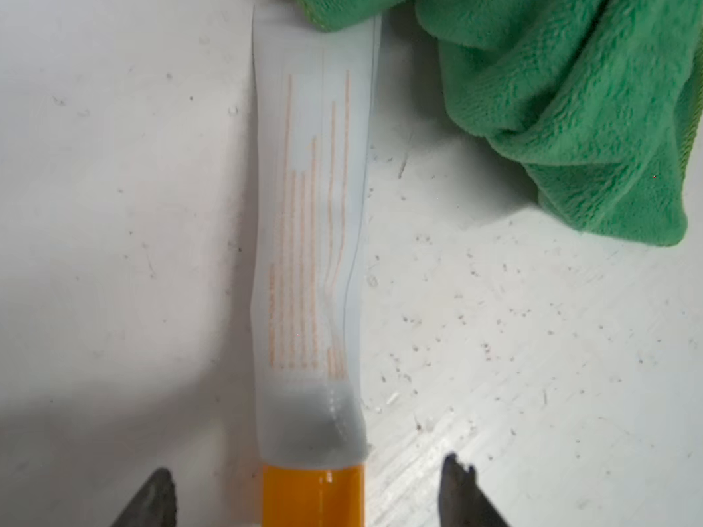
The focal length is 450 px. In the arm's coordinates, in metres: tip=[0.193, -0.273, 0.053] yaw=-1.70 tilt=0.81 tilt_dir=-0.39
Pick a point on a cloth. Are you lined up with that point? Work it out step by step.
Cloth: pixel (564, 47)
Where the gripper would land if lowered vertically: (284, 470)
Gap right in the picture: about 0.063 m
Gap up in the picture: about 0.097 m
Picture right, in the arm's axes = (cos(yaw), sin(yaw)) = (cos(-1.70), sin(-1.70)) = (-0.129, -0.992)
Picture up, in the arm's axes = (-sin(yaw), cos(yaw)) = (0.992, -0.129)
Move = gap right * picture right + gap up * picture up = 0.063 * (-0.129, -0.992) + 0.097 * (0.992, -0.129) = (0.088, -0.075) m
Goal = tip + move = (0.193, -0.273) + (0.088, -0.075) = (0.281, -0.348) m
Distance to move = sqrt(0.088^2 + (-0.075)^2) = 0.116 m
Lined up (within 0.02 m)? 0.116 >= 0.02, so no
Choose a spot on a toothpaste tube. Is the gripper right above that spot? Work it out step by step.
Toothpaste tube: pixel (311, 226)
Where the gripper would land if lowered vertically: (284, 470)
Gap right in the picture: about 0.010 m
Gap up in the picture: about 0.064 m
Picture right, in the arm's axes = (cos(yaw), sin(yaw)) = (cos(-1.70), sin(-1.70)) = (-0.129, -0.992)
Picture up, in the arm's axes = (-sin(yaw), cos(yaw)) = (0.992, -0.129)
Move = gap right * picture right + gap up * picture up = 0.010 * (-0.129, -0.992) + 0.064 * (0.992, -0.129) = (0.062, -0.018) m
Goal = tip + move = (0.193, -0.273) + (0.062, -0.018) = (0.255, -0.291) m
Distance to move = sqrt(0.062^2 + (-0.018)^2) = 0.065 m
Lined up (within 0.02 m)? 0.065 >= 0.02, so no
